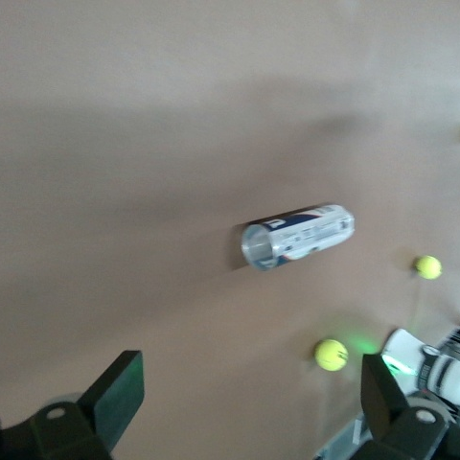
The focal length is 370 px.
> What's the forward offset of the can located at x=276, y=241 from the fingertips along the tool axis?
40.7 centimeters
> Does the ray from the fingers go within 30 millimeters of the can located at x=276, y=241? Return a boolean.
true
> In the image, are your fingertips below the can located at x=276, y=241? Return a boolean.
true
